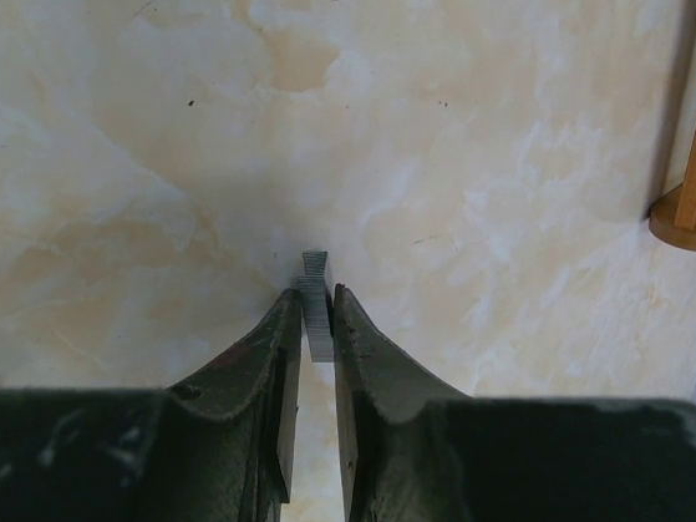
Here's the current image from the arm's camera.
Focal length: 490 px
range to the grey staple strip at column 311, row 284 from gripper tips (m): 0.005
